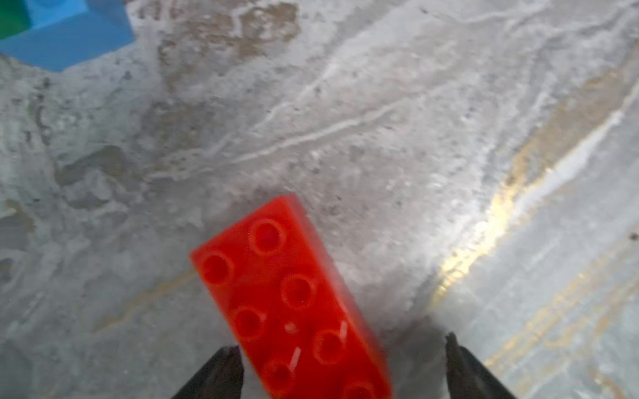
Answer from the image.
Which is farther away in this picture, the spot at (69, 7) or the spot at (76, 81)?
spot at (76, 81)
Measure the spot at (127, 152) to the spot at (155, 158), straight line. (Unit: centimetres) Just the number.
1.0
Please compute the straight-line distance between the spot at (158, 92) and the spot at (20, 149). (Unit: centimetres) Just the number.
5.3
